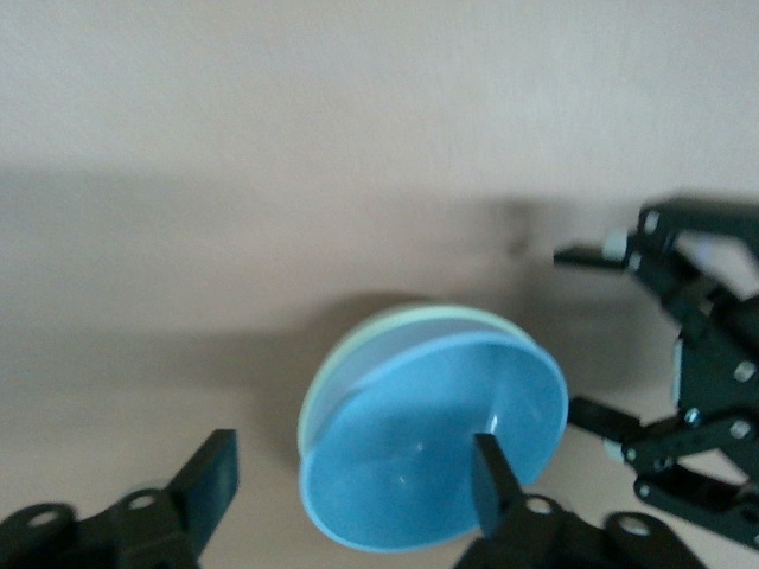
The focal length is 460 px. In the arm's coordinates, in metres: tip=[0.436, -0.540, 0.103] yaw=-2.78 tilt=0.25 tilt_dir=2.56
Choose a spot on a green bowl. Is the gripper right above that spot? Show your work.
Green bowl: pixel (355, 350)
Spot straight below the gripper: (338, 347)
Gap right in the image ≈ 0.005 m
Gap up in the image ≈ 0.024 m
Image right, in the arm's axes = (cos(yaw), sin(yaw)) = (cos(-2.78), sin(-2.78)) = (-0.935, -0.354)
Image up, in the arm's axes = (-sin(yaw), cos(yaw)) = (0.354, -0.935)
Move = gap right · image right + gap up · image up = 0.005 · (-0.935, -0.354) + 0.024 · (0.354, -0.935) = (0.004, -0.024) m
Target = tip + move = (0.436, -0.540) + (0.004, -0.024) = (0.440, -0.564) m
Length of the move = √(0.004² + (-0.024)²) = 0.024 m
Lined up (within 0.02 m)? 0.024 ≥ 0.02, so no
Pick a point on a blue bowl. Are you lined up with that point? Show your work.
Blue bowl: pixel (433, 443)
Spot straight below the gripper: (338, 347)
Gap right in the image ≈ 0.048 m
Gap up in the image ≈ -0.048 m
Image right, in the arm's axes = (cos(yaw), sin(yaw)) = (cos(-2.78), sin(-2.78)) = (-0.935, -0.354)
Image up, in the arm's axes = (-sin(yaw), cos(yaw)) = (0.354, -0.935)
Move = gap right · image right + gap up · image up = 0.048 · (-0.935, -0.354) + (-0.048) · (0.354, -0.935) = (-0.062, 0.028) m
Target = tip + move = (0.436, -0.540) + (-0.062, 0.028) = (0.374, -0.512) m
Length of the move = √((-0.062)² + 0.028²) = 0.068 m
Lined up (within 0.02 m)? 0.068 ≥ 0.02, so no
